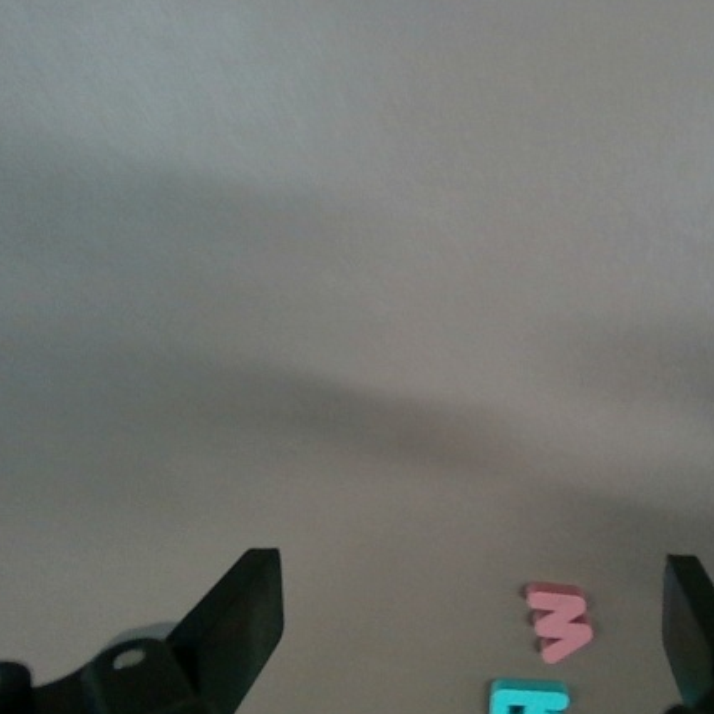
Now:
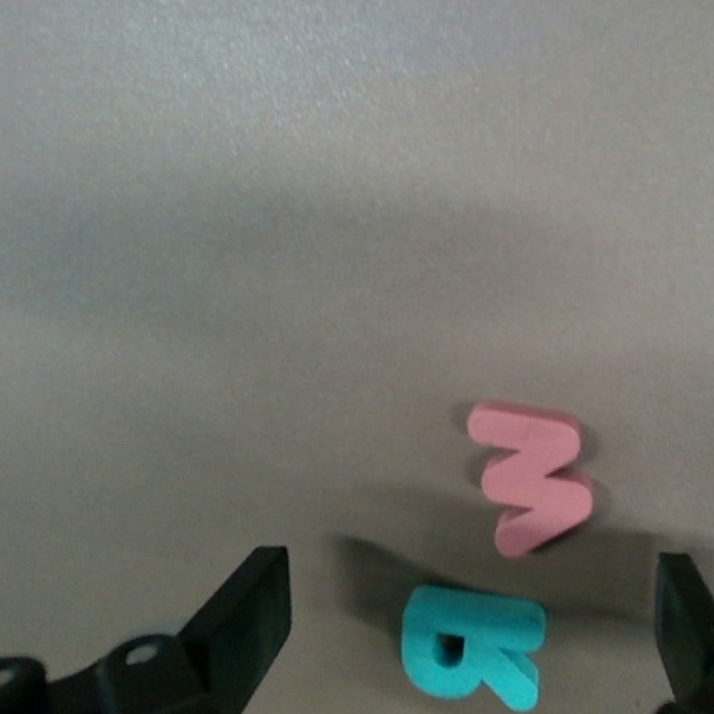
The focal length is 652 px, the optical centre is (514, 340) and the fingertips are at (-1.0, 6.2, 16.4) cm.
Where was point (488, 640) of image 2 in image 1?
[538, 706]
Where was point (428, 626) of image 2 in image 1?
[503, 701]
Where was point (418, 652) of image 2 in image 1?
out of view
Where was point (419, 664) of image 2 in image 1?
out of view
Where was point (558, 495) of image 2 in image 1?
[576, 630]
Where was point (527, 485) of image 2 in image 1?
[557, 627]
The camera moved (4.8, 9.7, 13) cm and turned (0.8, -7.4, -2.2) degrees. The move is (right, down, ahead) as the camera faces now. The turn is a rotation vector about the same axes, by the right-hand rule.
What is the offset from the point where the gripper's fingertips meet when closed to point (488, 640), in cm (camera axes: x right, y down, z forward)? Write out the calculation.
Match in image 1: (538, 706)
Lens distortion: small
Corrected for the turn = (538, 706) rotated by (-0.8, 7.4, 2.2) degrees = (609, 725)
Shift in x = 609 - 488 = 121 px
Pixels from centre = 609 - 514 = 95 px
Depth = (focal length * move right - pixels from centre * move ahead) / shift = (652 * 4.8 - 95 * 13) / 121 = (3129.6 - 1235) / 121 = 1894.6 / 121 = 15.7 cm
Right of the camera = (x - centre x) * depth / focal length = (488 - 514) * 15.7 / 652 = -0.6 cm
Down from the camera = (y - centre y) * depth / focal length = (640 - 340) * 15.7 / 652 = 7.2 cm
From the fingertips = (right, down, depth) - fingertips = (-0.6, 7.2, 15.7) - (-1.0, 6.2, 16.4) = (0.4, 1.0, -0.7) cm
Would the fingertips close on that exact spot? yes
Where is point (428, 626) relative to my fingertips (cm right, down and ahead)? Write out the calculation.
Match in image 1: (503, 701)
Lens distortion: small
Corrected for the turn = (503, 701) rotated by (-0.8, 7.4, 2.2) degrees = (573, 716)
Shift in x = 573 - 428 = 145 px
Pixels from centre = 573 - 514 = 59 px
Depth = (focal length * move right - pixels from centre * move ahead) / shift = (652 * 4.8 - 59 * 13) / 145 = (3129.6 - 767) / 145 = 2362.6 / 145 = 16.3 cm
Right of the camera = (x - centre x) * depth / focal length = (428 - 514) * 16.3 / 652 = -2.1 cm
Down from the camera = (y - centre y) * depth / focal length = (626 - 340) * 16.3 / 652 = 7.2 cm
From the fingertips = (right, down, depth) - fingertips = (-2.1, 7.2, 16.3) - (-1.0, 6.2, 16.4) = (-1.1, 1.0, -0.1) cm
Would the fingertips close on that exact spot? yes
